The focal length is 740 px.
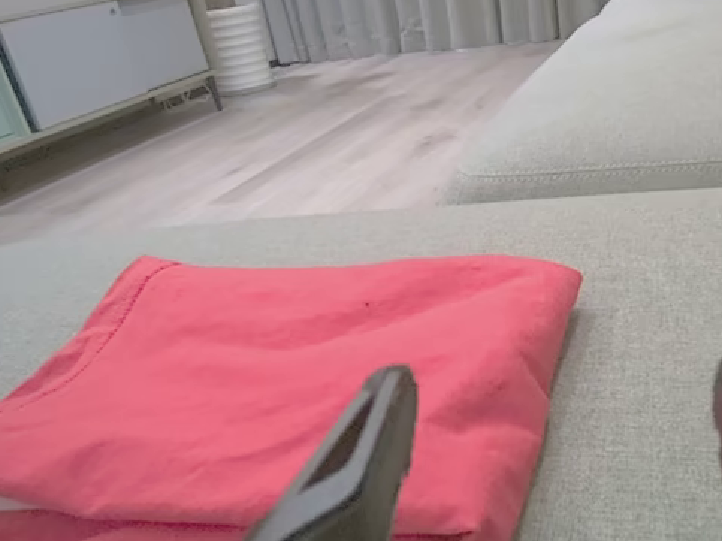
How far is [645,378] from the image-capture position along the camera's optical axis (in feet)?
0.862

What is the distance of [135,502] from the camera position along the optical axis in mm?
244

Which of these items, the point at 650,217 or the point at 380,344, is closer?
the point at 380,344

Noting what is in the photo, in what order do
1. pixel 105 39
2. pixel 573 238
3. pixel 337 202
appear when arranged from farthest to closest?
pixel 105 39
pixel 337 202
pixel 573 238

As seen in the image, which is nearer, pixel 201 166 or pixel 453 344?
pixel 453 344

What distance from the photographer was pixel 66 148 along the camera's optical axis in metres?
3.183

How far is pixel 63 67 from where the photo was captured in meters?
2.679

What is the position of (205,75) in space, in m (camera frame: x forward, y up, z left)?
(3.349, 0.798, 0.610)

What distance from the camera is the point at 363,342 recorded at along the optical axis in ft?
0.942

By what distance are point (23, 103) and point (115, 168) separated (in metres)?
0.306

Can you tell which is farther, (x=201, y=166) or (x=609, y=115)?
(x=201, y=166)

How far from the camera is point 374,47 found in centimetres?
420.6

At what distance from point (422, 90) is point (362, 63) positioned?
1.043 m

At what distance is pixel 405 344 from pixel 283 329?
0.197 feet

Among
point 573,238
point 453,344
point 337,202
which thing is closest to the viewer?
point 453,344

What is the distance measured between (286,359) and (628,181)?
0.469 m

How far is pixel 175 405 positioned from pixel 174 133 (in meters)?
2.914

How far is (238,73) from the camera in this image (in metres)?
3.643

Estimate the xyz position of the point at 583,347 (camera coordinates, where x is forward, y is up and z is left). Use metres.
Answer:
(0.292, -0.031, -0.090)

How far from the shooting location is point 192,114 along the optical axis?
11.358 ft

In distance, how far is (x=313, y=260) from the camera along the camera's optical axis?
45.2 centimetres

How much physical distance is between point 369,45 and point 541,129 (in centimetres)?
363.7

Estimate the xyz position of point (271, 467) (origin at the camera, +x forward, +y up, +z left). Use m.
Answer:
(0.240, -0.062, 0.027)
